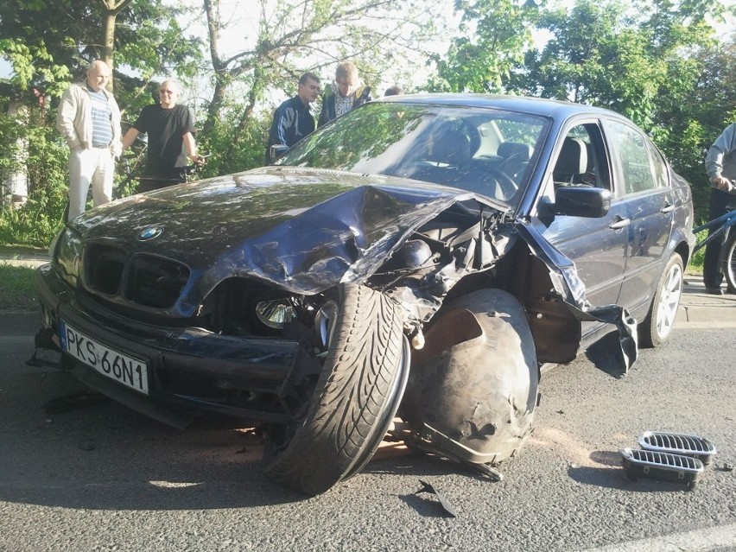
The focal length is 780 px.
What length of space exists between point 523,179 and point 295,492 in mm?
2089

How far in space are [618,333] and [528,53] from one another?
16.3m

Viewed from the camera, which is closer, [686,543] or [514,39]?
[686,543]

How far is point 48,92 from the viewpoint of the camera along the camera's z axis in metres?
9.49

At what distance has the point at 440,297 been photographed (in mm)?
3248

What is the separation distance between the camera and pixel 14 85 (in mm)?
9695

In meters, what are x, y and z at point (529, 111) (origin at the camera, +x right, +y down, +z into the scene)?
(0.97, -0.99, 4.68)

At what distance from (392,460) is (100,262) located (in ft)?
5.19

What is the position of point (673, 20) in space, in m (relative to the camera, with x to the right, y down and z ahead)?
(7.24, -6.06, 18.53)

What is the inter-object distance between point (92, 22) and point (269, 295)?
29.5ft

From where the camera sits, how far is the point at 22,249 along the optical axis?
8258mm

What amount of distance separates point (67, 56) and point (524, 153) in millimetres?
8390

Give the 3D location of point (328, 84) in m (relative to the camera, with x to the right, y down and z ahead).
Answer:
(-0.39, -1.91, 7.77)

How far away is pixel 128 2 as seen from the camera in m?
9.38

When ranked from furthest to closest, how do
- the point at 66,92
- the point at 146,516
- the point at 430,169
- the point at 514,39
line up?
the point at 514,39
the point at 66,92
the point at 430,169
the point at 146,516

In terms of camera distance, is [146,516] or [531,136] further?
[531,136]

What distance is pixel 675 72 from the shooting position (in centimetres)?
1802

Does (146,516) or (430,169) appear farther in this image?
(430,169)

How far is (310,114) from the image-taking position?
7637 millimetres

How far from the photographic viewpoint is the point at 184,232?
3.35 metres

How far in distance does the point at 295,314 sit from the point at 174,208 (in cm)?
92

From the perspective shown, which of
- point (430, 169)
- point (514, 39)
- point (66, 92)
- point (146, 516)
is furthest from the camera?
point (514, 39)

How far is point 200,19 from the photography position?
432 inches
